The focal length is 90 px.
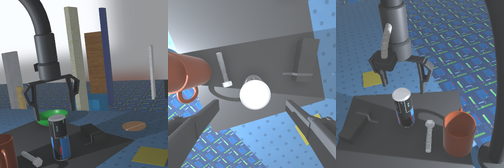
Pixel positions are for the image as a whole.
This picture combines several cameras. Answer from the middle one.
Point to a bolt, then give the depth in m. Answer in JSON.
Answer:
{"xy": [222, 67], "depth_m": 0.247}

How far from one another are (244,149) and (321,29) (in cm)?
145.5

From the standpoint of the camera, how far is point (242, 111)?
0.956 feet

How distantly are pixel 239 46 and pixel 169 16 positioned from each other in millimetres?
207

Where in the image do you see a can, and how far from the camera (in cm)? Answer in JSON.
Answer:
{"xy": [254, 93], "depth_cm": 14.2}

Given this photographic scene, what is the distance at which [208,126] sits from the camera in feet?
3.67

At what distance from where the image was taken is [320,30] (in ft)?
0.82

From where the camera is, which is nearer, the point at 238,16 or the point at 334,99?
the point at 238,16

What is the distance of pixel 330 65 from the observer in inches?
10.56

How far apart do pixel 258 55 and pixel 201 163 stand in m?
1.71

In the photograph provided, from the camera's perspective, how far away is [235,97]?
0.927ft

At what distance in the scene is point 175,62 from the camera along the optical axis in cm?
22.4

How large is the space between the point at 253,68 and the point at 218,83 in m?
0.12

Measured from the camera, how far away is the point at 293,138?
312mm

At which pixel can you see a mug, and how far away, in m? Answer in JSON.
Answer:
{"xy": [194, 75], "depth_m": 0.188}

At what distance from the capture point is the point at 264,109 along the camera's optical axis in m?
0.29

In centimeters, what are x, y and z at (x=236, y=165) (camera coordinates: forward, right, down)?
(123.0, -22.6, 116.8)

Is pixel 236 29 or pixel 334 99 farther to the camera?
pixel 334 99

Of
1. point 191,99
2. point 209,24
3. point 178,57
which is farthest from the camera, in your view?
point 209,24

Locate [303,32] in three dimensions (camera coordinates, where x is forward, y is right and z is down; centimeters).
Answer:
(25.1, 14.9, -15.0)
